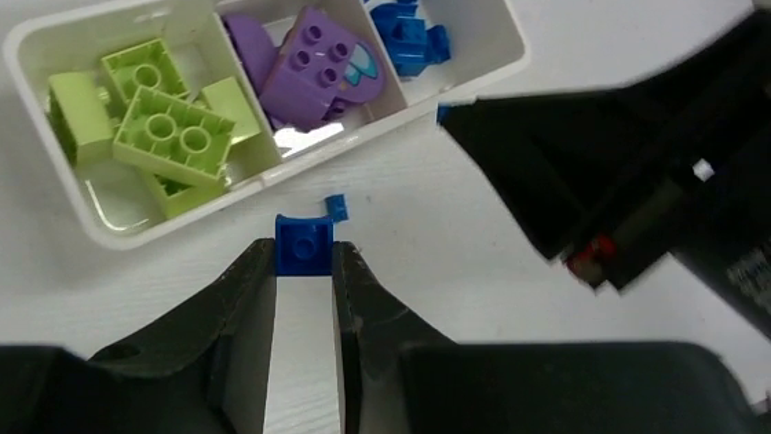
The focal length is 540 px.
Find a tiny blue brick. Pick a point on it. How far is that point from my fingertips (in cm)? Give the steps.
Where the fingertips would meet: at (312, 252), depth ≈ 14.9 cm
Tiny blue brick: at (304, 240), depth ≈ 14.8 cm
Ahead = object depth − fingertip depth = 14.8 − 14.9 = -0.1 cm
Right of the fingertips ≈ -0.2 cm
Down from the fingertips ≈ -0.3 cm
Total distance = √(ahead² + right² + down²) = √((-0.1)² + (-0.2)² + (-0.3)²) = 0.4 cm
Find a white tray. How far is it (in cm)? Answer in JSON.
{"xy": [117, 212], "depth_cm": 26.7}
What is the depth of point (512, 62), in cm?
32.4
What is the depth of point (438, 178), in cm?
36.3
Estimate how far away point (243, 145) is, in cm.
27.7
